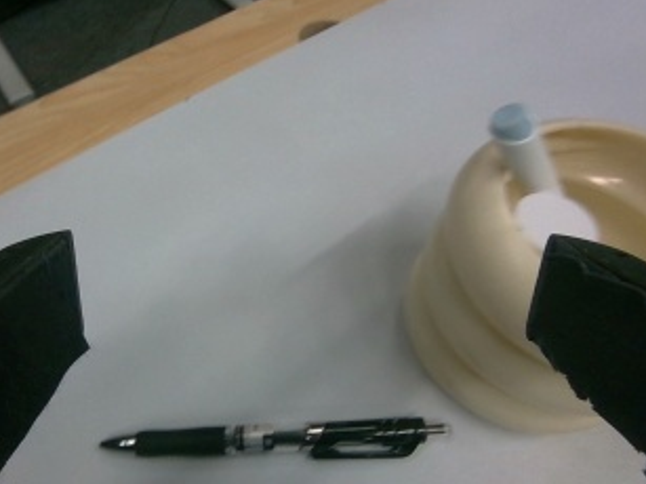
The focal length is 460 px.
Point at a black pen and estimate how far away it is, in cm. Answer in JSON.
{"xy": [390, 436], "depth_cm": 19.4}
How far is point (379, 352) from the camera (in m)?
0.221
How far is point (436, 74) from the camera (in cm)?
33.7
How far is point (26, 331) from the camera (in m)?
0.071
